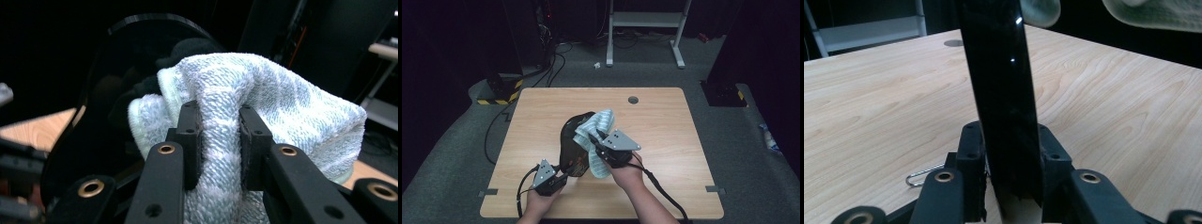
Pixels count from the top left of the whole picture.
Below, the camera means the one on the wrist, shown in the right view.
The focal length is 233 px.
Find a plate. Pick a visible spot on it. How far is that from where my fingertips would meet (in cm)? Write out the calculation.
Where the fingertips would meet: pixel (1000, 143), depth ≈ 11.4 cm
Plate: pixel (1000, 79), depth ≈ 6.2 cm
Ahead = object depth − fingertip depth = 6.2 − 11.4 = -5.2 cm
Right of the fingertips ≈ -0.4 cm
Down from the fingertips ≈ -2.0 cm
Distance = √(ahead² + right² + down²) = √((-5.2)² + (-0.4)² + (-2.0)²) = 5.6 cm
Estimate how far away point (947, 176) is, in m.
0.075
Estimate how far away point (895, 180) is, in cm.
20.4
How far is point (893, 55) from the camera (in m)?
0.444
